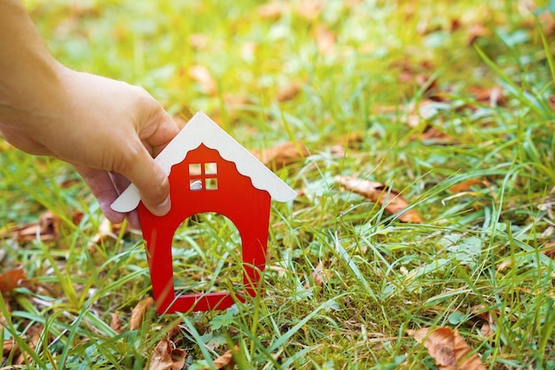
Question: Looking at the miniature house at (x=207, y=191), how wide is it?
[A] 12.2 centimetres [B] 90.4 centimetres [C] 23.7 centimetres [D] 46.3 centimetres
Answer: A

Question: I'm curious how wide the house wall at (x=199, y=201) is.
[A] 8.5 centimetres [B] 12.3 centimetres
Answer: A

Question: Which is at less depth: the dry brown leaf at (x=380, y=197) or the white roof at (x=224, y=149)?
[A] the dry brown leaf [B] the white roof
Answer: B

Question: What's the straight distance from the miniature house at (x=207, y=191) over to the white roof at (x=224, y=149)?
[A] 7.2 centimetres [B] 0.7 centimetres [C] 3.3 centimetres [D] 1.5 centimetres
Answer: C

Question: From the image, estimate how long the white roof at (x=224, y=149) really is.
[A] 5.6 centimetres [B] 2.7 centimetres [C] 11.5 centimetres
Answer: C

